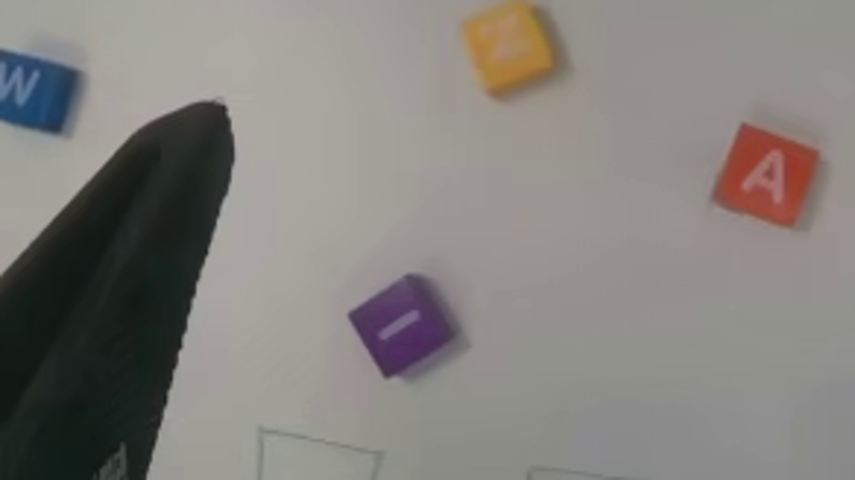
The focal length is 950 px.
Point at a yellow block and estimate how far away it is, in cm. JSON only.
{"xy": [508, 42], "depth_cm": 36.6}
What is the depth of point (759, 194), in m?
0.347
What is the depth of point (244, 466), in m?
0.381
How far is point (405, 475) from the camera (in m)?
0.371
